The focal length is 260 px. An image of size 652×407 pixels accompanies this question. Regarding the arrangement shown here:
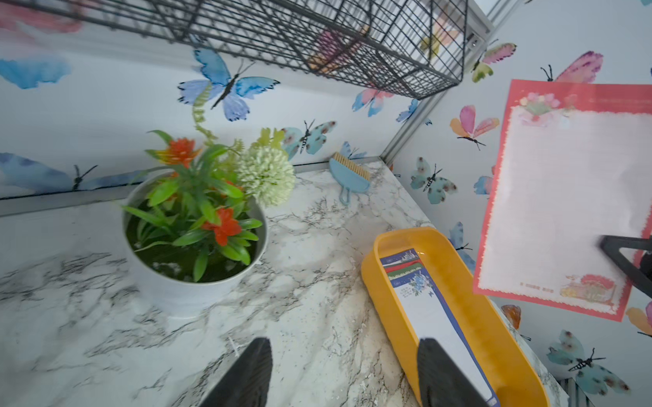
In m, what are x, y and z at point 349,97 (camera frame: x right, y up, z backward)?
(0.050, 0.204, -0.530)

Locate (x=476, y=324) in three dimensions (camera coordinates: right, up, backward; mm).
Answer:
(305, -230, -512)

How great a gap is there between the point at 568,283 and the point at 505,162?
150mm

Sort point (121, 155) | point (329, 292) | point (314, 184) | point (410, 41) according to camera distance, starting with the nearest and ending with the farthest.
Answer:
point (121, 155), point (329, 292), point (410, 41), point (314, 184)

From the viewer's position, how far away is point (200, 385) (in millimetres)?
285

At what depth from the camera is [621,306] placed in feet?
0.89

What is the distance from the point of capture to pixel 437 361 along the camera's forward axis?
0.07 m

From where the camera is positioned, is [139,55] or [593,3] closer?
[139,55]

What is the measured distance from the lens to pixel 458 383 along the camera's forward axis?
67 mm

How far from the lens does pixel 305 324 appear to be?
377 mm

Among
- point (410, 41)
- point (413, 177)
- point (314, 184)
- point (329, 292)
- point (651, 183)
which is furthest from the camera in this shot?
point (413, 177)

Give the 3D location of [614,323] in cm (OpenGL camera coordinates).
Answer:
(64.0, -24.9, -53.8)

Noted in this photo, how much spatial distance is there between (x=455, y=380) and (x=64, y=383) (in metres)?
0.33

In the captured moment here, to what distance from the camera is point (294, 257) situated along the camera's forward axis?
43.4cm

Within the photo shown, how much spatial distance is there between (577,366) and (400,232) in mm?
570

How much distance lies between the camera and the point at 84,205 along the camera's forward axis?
1.107 feet

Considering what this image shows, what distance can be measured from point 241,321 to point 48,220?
0.24 metres

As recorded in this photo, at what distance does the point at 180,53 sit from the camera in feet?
0.99

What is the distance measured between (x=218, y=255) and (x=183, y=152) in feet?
0.30

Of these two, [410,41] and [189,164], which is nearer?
[189,164]

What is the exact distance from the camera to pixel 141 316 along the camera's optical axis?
0.30 m

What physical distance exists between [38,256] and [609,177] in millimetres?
599

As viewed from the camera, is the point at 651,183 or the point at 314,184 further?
the point at 314,184
